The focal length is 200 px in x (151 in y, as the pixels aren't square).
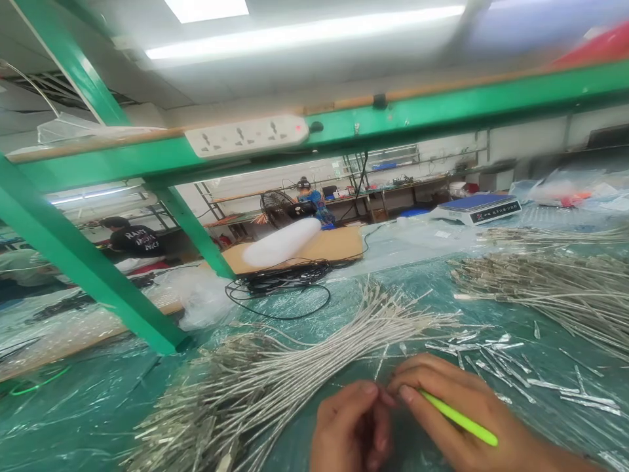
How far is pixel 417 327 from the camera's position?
1.197 feet

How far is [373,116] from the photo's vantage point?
13.00 inches

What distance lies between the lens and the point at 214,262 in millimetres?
803

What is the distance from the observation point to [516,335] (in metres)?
0.301

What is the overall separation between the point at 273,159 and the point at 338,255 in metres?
0.490

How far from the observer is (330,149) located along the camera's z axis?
0.634 m

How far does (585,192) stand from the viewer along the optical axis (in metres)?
0.730

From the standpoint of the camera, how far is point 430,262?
61.9 cm

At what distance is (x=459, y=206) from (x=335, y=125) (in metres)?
0.802

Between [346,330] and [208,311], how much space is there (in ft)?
1.331

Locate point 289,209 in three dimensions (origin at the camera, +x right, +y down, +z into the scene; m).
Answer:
(-0.160, -0.246, 1.453)

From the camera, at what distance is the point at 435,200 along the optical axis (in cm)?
333.3

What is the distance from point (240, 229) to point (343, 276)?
4.182m

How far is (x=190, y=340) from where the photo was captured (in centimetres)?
54.8

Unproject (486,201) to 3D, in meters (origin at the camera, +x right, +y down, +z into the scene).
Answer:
(0.780, -0.206, 0.818)

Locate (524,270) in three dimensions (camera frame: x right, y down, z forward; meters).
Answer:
(0.473, 0.104, 0.393)

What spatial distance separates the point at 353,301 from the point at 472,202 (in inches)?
31.97
